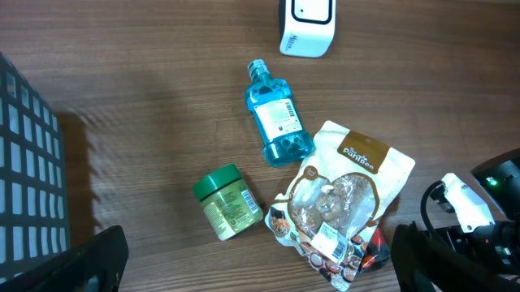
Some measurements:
Question: How far is the bottle at 288,141 displaced sideways from the gripper fingers? [centimetres] Digits only. Positive means right.
Answer: 4.0

Question: Compared with the jaws, is the barcode label at 252,203 on the left or the right?
Answer: left

Question: fingertips to the barcode label at 252,203, forward component along the gripper's axis only? [centimetres] Digits only.
Answer: 20.3

Question: Along the gripper's pointing direction, would the bottle at 288,141 lie beyond a 51 centimetres advance?
Answer: No

